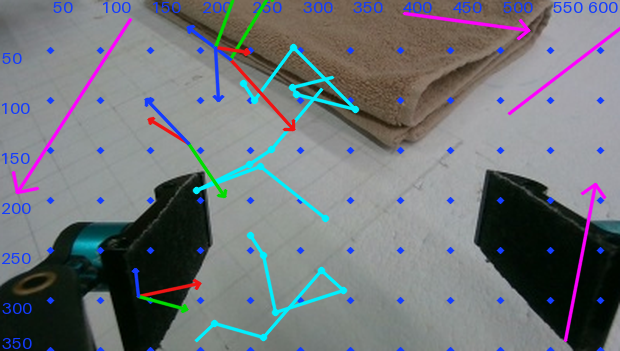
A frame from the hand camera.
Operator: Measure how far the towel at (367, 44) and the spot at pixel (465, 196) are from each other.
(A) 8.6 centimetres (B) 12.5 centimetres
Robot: B
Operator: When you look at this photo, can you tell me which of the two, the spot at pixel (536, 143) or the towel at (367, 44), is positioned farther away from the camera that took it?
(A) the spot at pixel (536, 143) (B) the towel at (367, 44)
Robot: B
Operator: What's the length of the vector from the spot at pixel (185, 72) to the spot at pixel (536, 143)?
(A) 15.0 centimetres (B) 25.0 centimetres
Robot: B
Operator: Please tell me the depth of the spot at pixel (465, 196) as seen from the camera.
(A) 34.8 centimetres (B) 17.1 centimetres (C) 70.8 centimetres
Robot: B
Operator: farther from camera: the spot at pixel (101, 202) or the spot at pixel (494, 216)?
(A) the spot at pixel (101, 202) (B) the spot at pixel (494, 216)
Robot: A
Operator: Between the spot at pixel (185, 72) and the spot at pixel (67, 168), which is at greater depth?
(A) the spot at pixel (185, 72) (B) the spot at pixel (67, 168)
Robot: A
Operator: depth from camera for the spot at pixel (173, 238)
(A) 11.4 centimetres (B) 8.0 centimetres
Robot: B
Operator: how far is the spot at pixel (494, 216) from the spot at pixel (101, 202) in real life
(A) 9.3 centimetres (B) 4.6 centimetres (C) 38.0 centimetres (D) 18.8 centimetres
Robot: D
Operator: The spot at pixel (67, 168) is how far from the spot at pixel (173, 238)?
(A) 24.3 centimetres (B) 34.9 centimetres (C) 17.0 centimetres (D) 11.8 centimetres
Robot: C
